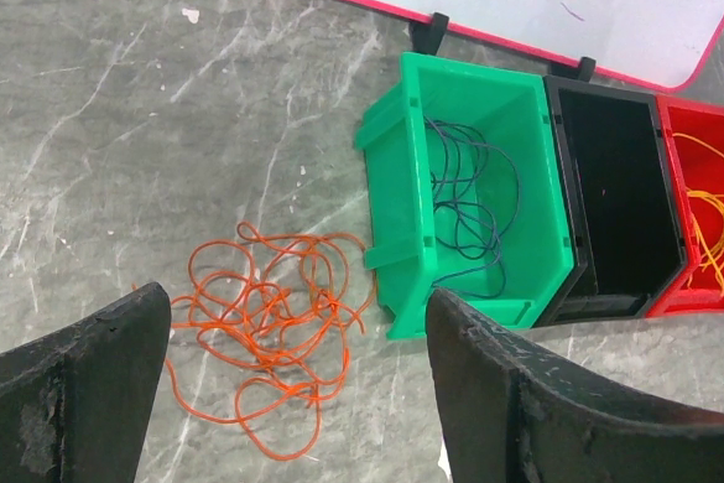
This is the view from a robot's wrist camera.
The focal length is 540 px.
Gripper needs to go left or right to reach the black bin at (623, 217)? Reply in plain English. right
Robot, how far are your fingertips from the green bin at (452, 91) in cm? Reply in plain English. Roughly 27.4 cm.
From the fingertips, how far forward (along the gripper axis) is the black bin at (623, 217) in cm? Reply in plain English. Around 21.3 cm to go.
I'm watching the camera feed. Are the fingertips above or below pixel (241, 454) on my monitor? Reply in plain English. In the picture, the fingertips are above pixel (241, 454).
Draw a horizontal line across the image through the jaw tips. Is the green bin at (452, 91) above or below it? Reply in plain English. In the image, the green bin at (452, 91) is above the jaw tips.
